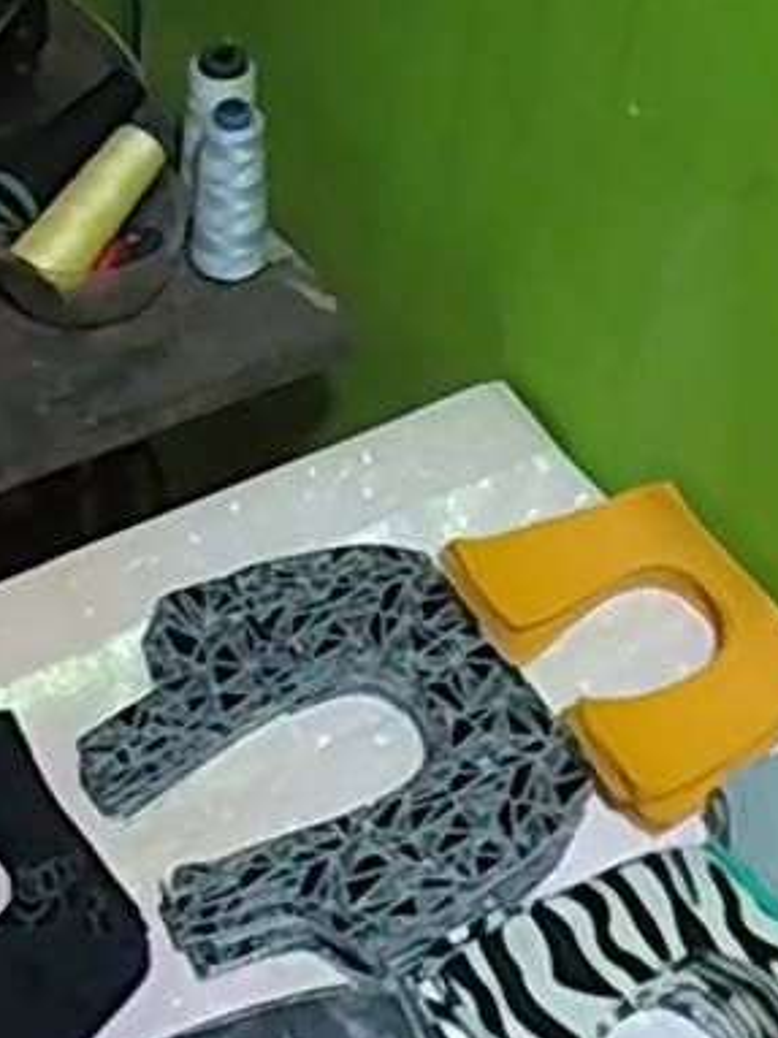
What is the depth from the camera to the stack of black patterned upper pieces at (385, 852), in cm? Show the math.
Edges: (172, 591), (415, 974)
Real size across the view ~ 20.0 cm
Apparent size = sqrt((415 - 172)**2 + (974 - 591)**2) = 454 px
Focal length ~ 1560 px
Distance from the camera = focal length * real size / apparent size = 1560 * 20.0 / 454 = 68.7 cm
